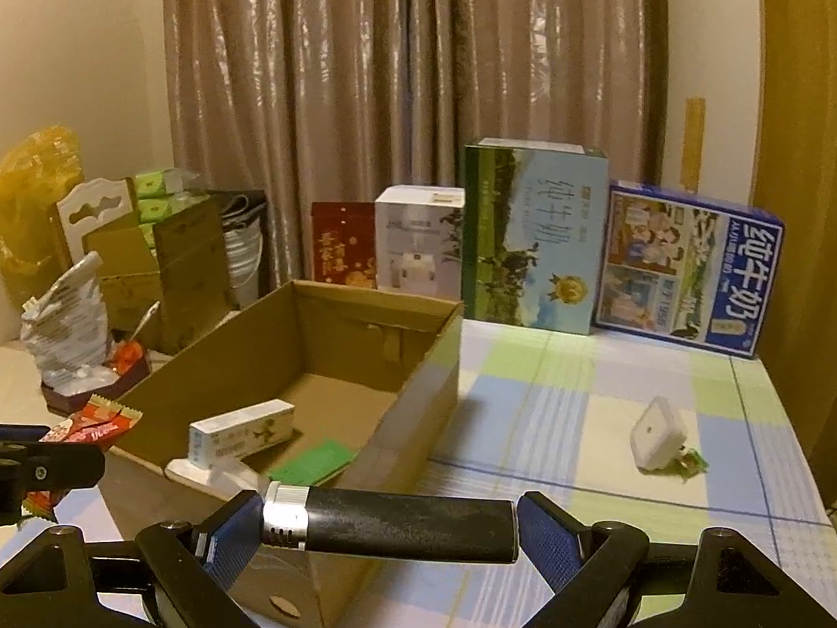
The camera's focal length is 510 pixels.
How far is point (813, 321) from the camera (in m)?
0.682
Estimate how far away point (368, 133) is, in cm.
159.1
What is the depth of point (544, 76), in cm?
130.4
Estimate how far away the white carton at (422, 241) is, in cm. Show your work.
Actual size ≈ 13.2 cm
Opposite edges: (376, 240), (461, 243)
Apparent size = √((461 - 376)² + (243 - 240)²) = 85 px
Depth = focal length × actual size / apparent size = 510 × 13.2 / 85 = 79.2 cm
